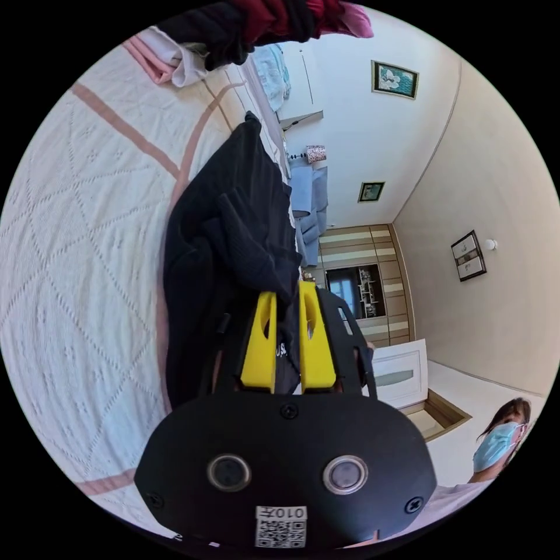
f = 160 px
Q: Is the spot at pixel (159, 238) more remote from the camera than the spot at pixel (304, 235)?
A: no
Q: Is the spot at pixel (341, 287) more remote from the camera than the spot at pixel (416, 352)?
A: yes
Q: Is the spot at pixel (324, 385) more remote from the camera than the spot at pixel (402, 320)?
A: no
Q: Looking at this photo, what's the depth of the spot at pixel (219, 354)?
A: 0.07 meters or so.
